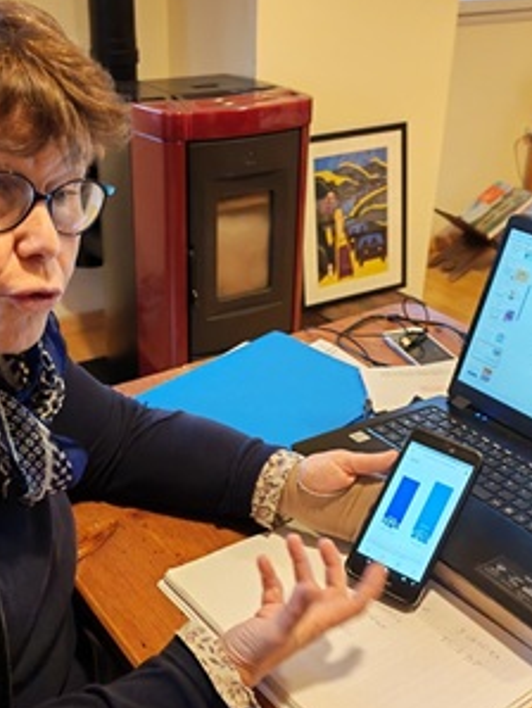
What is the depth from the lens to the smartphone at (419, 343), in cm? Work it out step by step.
Edges: (383, 334), (456, 357)
Real size across the line of sight ~ 11.1 cm
Size in pixels = sqrt((456 - 383)**2 + (357 - 334)**2) = 77 px
Focal length ~ 950 px
Distance from the camera = focal length * real size / size in pixels = 950 * 11.1 / 77 = 136.9 cm
